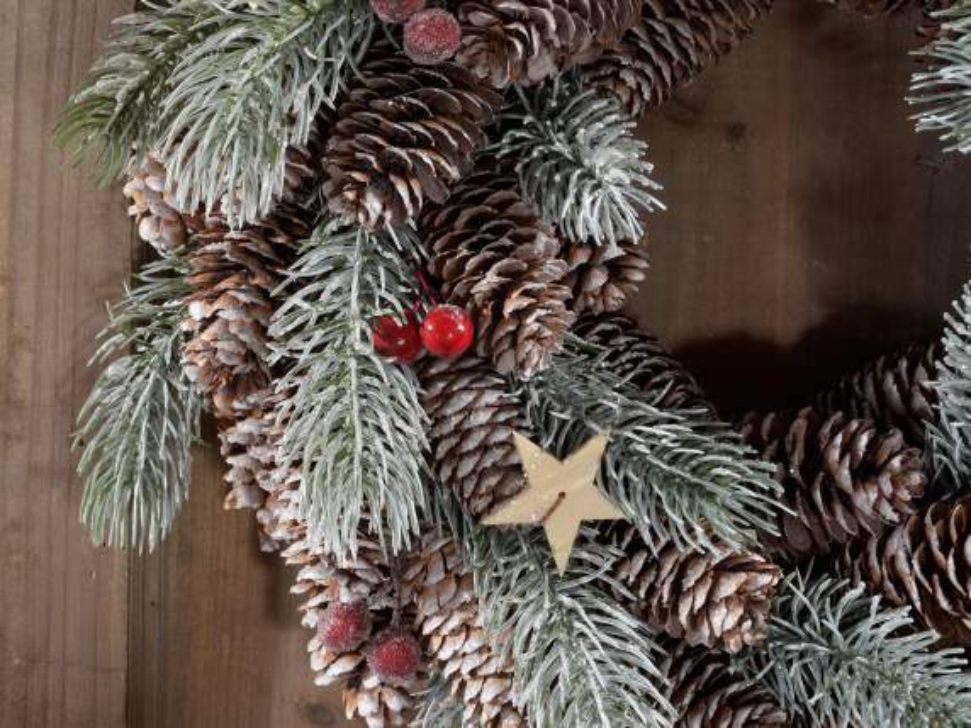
[request] What's the camera's distance to the wooden star ornament near (557, 494)?
[A] 50.2 centimetres
[B] 24.1 centimetres
[C] 5.5 centimetres
[D] 11.5 centimetres
[reply] [A]
[request] Give the depth of the green pine sprig near (352, 391) relative to the camera.
[A] 25.3 centimetres
[B] 13.3 centimetres
[C] 7.0 centimetres
[D] 48.0 centimetres
[reply] [D]
[request] Depth reading at the red berry near (432, 36)?
[A] 47.2 centimetres
[B] 22.6 centimetres
[C] 10.8 centimetres
[D] 98.5 centimetres
[reply] [A]
[request] Estimate the distance from the camera to the cluster of red berries near (425, 335).
[A] 49.4 centimetres
[B] 101.8 centimetres
[reply] [A]
